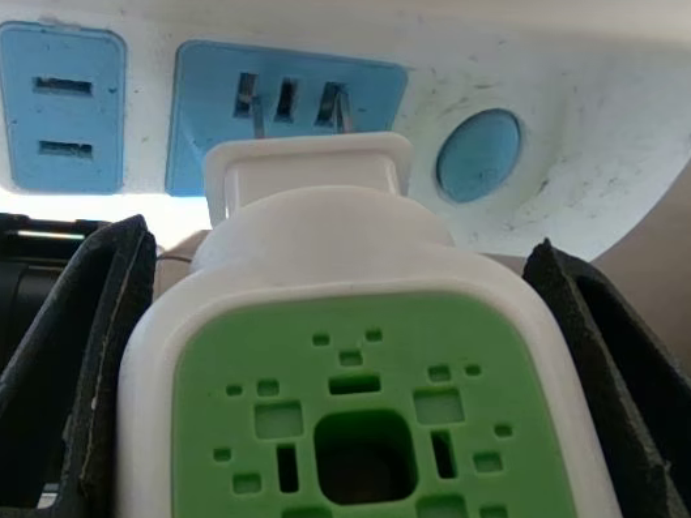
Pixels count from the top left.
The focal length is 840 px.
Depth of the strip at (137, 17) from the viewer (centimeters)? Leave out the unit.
15.2
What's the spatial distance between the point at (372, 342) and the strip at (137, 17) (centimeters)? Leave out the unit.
8.8
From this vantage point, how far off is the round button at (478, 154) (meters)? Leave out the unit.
0.185
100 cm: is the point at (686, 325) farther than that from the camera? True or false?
True.
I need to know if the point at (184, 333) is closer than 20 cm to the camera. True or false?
True.
